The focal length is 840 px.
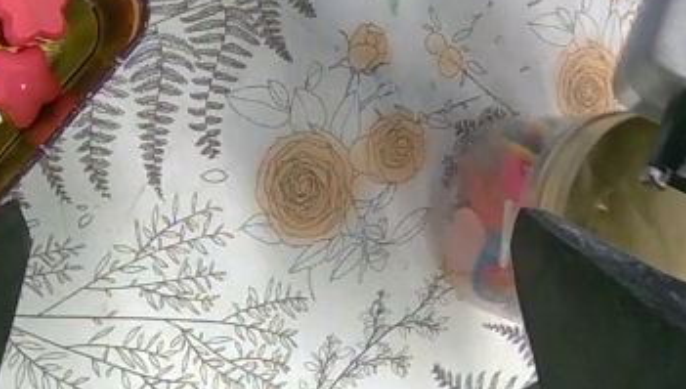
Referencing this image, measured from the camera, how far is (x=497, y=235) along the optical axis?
0.311 m

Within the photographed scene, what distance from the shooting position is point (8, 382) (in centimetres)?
25.4

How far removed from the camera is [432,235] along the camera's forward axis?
33.5 centimetres

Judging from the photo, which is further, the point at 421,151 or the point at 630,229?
the point at 421,151

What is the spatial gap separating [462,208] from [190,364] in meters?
0.122

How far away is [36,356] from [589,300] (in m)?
0.194

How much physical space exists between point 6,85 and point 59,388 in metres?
0.097

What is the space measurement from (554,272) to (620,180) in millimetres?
142

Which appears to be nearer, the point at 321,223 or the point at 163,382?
the point at 163,382

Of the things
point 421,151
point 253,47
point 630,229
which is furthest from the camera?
point 421,151

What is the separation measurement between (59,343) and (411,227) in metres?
0.137

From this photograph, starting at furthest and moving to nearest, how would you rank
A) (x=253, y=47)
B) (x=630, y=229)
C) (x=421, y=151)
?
(x=421, y=151)
(x=253, y=47)
(x=630, y=229)

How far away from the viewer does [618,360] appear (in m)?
0.108

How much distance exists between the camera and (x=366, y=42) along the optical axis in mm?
314

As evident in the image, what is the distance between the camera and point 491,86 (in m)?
0.347

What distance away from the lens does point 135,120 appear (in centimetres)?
27.0

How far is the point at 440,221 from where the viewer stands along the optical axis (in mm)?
336

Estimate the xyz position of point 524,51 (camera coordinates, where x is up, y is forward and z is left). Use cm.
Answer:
(6.0, 35.5, -7.5)

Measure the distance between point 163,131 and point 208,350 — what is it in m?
0.076

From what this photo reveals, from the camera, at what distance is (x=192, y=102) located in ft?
0.916

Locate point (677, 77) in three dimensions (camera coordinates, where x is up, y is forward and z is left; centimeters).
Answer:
(2.2, 15.8, -6.1)

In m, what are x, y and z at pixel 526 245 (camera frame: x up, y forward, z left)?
(-0.008, 0.144, -0.030)
